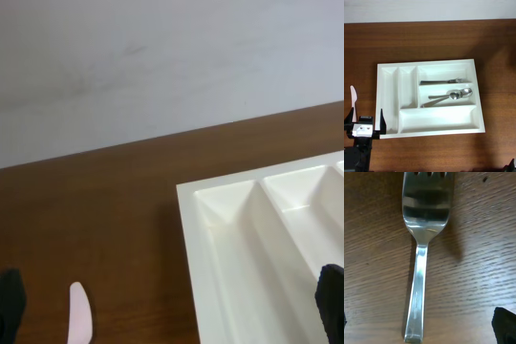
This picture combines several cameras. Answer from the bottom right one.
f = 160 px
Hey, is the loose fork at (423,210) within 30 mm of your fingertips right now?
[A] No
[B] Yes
A
